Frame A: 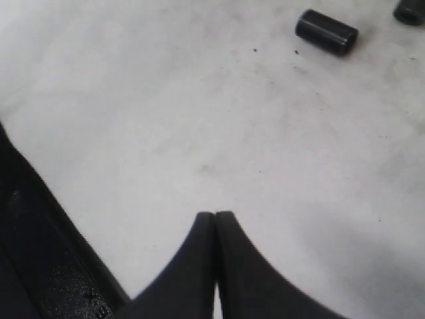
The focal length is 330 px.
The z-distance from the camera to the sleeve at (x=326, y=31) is 18.7 centimeters.
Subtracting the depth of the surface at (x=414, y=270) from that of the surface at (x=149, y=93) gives 8.6 centimeters.
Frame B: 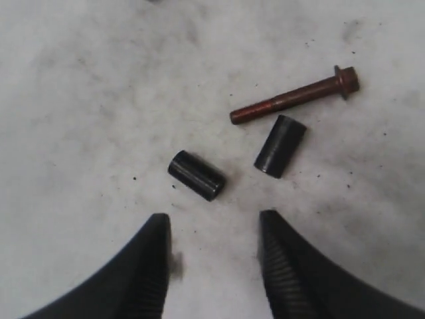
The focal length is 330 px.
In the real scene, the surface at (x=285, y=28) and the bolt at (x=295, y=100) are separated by 4.7 centimeters, point to point.
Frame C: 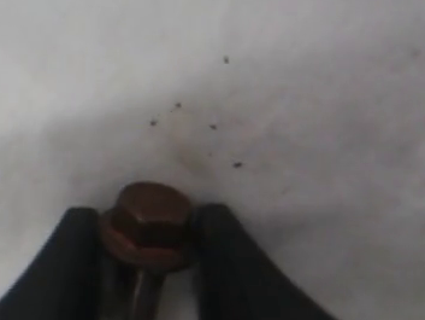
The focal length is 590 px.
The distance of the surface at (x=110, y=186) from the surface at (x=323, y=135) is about 4.4 centimeters.
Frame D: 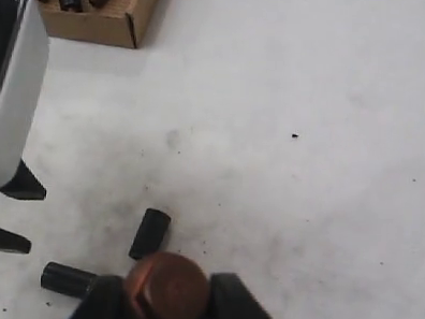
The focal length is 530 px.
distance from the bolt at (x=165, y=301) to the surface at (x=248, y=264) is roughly 24.1 centimeters
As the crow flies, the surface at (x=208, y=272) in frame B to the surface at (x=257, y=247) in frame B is 3.6 centimeters.
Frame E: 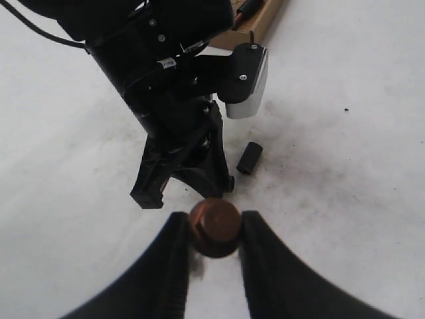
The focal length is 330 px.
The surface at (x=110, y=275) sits 34.1 centimeters from the camera.
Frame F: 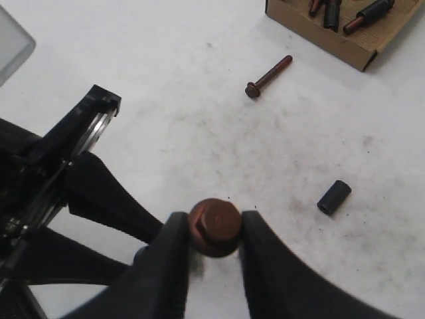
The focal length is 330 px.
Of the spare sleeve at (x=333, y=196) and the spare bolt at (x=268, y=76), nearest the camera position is the spare sleeve.
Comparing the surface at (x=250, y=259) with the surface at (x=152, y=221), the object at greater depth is the surface at (x=152, y=221).
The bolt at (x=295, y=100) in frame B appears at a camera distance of 19.1 centimeters.
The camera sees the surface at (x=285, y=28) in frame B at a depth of 20.1 centimeters.
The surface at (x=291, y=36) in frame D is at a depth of 41.8 centimeters.
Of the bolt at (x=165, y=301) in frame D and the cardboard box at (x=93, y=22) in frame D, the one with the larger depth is the cardboard box.
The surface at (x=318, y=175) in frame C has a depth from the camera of 12.0 centimeters.
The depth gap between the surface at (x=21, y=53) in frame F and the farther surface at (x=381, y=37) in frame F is 27.0 centimeters.
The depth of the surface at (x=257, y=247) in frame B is 20.2 centimeters.
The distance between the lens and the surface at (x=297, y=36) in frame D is 41.7 centimeters.
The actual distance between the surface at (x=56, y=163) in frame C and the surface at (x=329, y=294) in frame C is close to 6.1 centimeters.
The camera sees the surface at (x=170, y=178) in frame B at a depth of 21.9 centimeters.
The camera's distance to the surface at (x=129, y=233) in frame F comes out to 19.2 centimeters.
